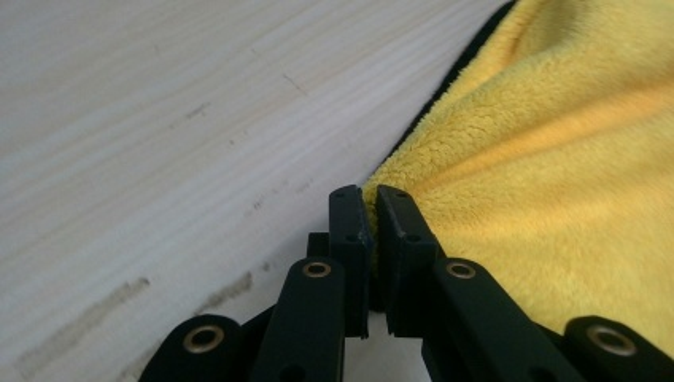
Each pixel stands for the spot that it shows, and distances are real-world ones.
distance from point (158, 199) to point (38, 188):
0.054 metres
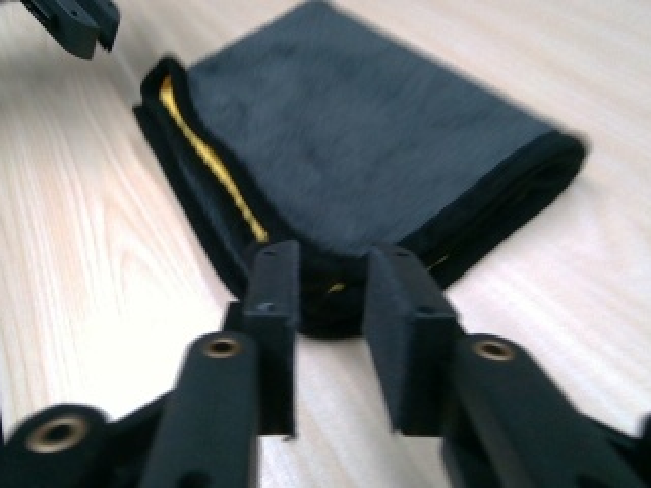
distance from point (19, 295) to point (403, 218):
0.181 metres
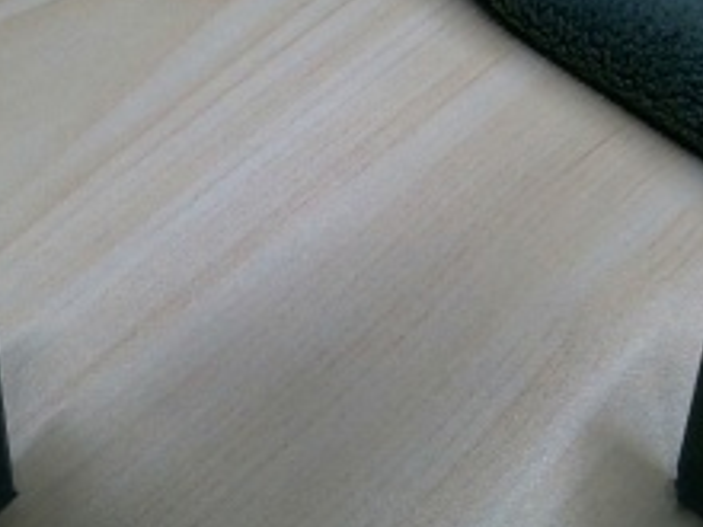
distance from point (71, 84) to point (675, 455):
0.120 metres
